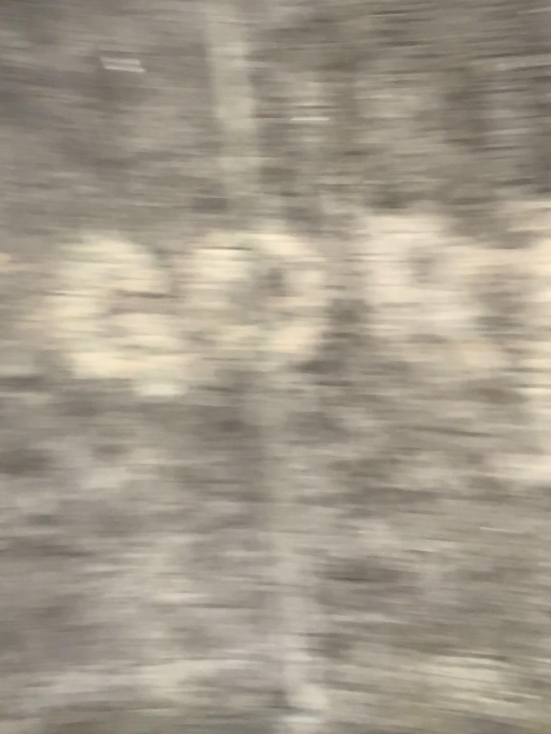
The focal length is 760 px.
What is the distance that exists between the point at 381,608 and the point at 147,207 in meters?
1.21

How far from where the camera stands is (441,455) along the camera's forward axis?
198 centimetres

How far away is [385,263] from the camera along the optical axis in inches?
77.4

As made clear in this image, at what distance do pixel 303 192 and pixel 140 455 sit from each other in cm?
81

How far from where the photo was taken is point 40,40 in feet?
6.51

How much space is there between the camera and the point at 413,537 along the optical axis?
199 centimetres

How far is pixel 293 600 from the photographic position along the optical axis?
2004 millimetres

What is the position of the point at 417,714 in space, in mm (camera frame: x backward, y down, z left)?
(-2001, 901, -368)

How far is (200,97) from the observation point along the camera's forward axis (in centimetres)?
196

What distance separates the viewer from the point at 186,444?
200cm

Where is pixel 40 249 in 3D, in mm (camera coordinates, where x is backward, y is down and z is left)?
(-2011, -311, 621)

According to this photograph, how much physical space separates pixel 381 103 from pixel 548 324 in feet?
2.33

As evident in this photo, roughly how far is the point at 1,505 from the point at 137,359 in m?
0.54

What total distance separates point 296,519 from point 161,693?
1.92ft

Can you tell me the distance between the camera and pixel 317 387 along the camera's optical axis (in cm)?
198

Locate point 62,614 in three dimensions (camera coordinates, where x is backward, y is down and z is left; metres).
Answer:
(-2.05, 0.66, 0.57)

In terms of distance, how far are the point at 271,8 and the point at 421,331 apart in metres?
0.92

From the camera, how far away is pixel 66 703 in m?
2.06
